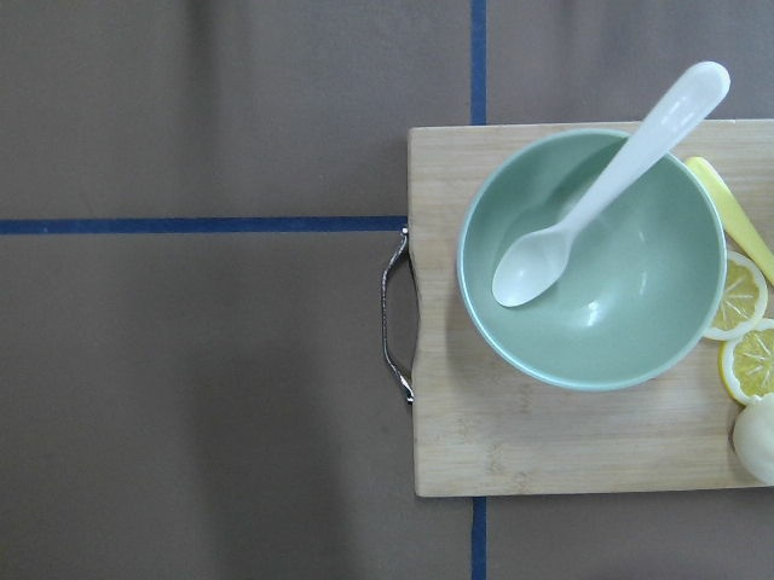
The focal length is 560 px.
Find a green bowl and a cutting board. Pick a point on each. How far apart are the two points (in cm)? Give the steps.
Green bowl: at (630, 307), depth ≈ 32.2 cm
Cutting board: at (498, 431), depth ≈ 35.9 cm
Offset across the image ≈ 10.6 cm
Depth offset = 35.9 − 32.2 = 3.7 cm
Straight-line distance = √(offset across the image² + depth offset²) = √(10.6² + 3.7²) = 11.2 cm
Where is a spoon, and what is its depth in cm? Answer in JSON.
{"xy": [536, 259], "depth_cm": 32.3}
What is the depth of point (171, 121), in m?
0.37
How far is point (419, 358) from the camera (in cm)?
36.1
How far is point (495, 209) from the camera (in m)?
0.31
